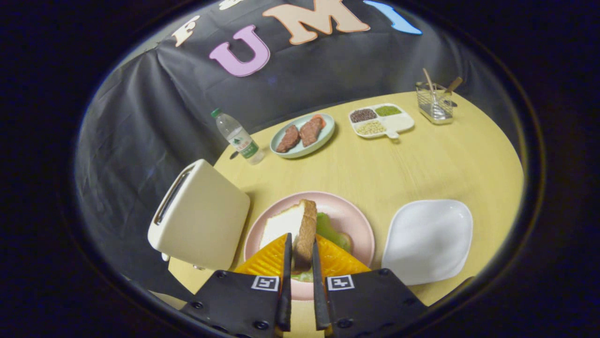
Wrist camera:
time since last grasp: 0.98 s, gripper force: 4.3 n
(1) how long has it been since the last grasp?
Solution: it has been 0.98 s since the last grasp.
(2) Find the distance between the cream toaster at (199, 218) and the camera. Reply in plain English.
Solution: It's about 8.2 inches away.
(3) Distance from camera to the pink plate at (356, 220): does it exceed 4.9 inches? True or false?
Solution: True.
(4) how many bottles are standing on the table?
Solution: there is one bottle on the table.
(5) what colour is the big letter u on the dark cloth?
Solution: the letter u is light purple.
(6) Tell me how far into the scene the round yellow table at (421, 159) sits, measured from the camera. Reply in plain English.
Solution: I'd say 9.2 inches.
(7) What's the depth to the spot at pixel (293, 179)? Reply in plain English.
Solution: It's roughly 13.6 inches from the lens.
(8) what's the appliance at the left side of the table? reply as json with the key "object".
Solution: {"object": "toaster"}
